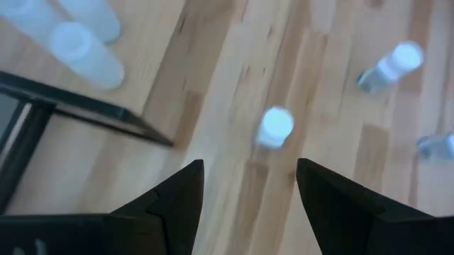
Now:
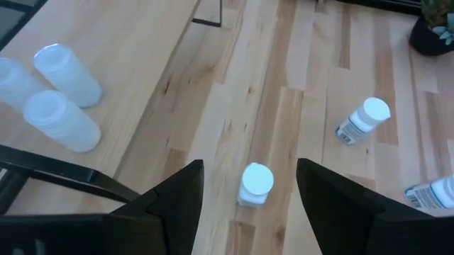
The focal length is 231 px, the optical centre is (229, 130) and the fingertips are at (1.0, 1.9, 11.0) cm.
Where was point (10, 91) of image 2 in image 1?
[29, 21]
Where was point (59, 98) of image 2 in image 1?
[82, 32]
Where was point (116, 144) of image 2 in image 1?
[140, 85]
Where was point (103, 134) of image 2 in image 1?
[127, 73]
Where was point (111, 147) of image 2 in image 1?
[135, 87]
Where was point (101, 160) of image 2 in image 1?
[127, 98]
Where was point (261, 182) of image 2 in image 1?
[279, 127]
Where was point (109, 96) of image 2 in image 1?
[129, 33]
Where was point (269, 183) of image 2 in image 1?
[287, 129]
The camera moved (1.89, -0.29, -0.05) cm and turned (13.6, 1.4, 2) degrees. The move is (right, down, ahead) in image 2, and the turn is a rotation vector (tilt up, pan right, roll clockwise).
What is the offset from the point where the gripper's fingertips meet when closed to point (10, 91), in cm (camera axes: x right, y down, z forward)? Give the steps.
Match in image 1: (29, 21)
Lens distortion: small
Without the rotation = (29, 21) rotated by (-13.6, -1.4, -2) degrees = (32, 87)
Shift in x = 32 - 10 = 22 px
Pixels from centre = 32 - 229 = -197 px
Depth = (focal length * move right - pixels from centre * move ahead) / shift = (231 * 1.89 - (-197) * (-0.05)) / 22 = (436.59 - 9.85) / 22 = 426.74 / 22 = 19.4 cm
Right of the camera ~ -18.6 cm
Down from the camera ~ -3.3 cm
Offset = (right, down, depth) - fingertips = (-18.6, -3.3, 19.4) - (1.0, 1.9, 11.0) = (-19.6, -5.2, 8.4) cm
If I closed now, would that point be between the fingertips? no
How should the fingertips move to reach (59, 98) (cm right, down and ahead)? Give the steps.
Match in image 1: (82, 32)
Lens distortion: small
Without the rotation = (82, 32) rotated by (-13.6, -1.4, -2) degrees = (82, 96)
Shift in x = 82 - 59 = 23 px
Pixels from centre = 82 - 229 = -147 px
Depth = (focal length * move right - pixels from centre * move ahead) / shift = (231 * 1.89 - (-147) * (-0.05)) / 23 = (436.59 - 7.35) / 23 = 429.24 / 23 = 18.7 cm
Right of the camera ~ -14.0 cm
Down from the camera ~ -2.6 cm
Offset = (right, down, depth) - fingertips = (-14.0, -2.6, 18.7) - (1.0, 1.9, 11.0) = (-15.0, -4.5, 7.7) cm
If I closed now, would that point be between the fingertips? no
